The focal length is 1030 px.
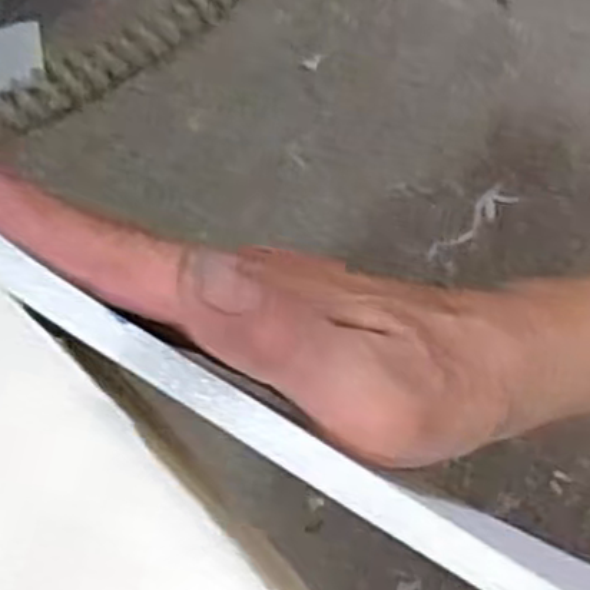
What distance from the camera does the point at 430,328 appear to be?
0.878 feet

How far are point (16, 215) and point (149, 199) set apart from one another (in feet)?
2.763

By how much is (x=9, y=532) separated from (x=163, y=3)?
0.981m

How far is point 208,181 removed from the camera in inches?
43.48

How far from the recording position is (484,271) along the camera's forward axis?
1.052 meters

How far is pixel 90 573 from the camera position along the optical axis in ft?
0.808

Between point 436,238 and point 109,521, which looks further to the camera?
point 436,238

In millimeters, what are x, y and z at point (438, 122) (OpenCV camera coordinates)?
(153, -182, 1095)

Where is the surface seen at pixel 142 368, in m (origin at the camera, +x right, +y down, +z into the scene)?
(-0.036, 0.018, 0.250)

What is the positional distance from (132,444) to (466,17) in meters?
0.972

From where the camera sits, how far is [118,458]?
0.819 feet

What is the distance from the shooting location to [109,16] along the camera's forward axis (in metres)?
1.156

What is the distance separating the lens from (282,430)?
246 millimetres

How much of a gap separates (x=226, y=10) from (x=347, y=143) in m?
0.203

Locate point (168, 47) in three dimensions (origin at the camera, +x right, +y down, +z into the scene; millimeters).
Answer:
(-135, -265, 1144)

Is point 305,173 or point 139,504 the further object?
point 305,173

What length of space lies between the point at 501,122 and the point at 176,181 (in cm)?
34.9

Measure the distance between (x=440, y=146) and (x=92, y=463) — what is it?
0.884 m

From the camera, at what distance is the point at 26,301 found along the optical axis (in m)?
0.257

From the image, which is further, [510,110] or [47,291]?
[510,110]

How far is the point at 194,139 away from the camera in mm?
1118
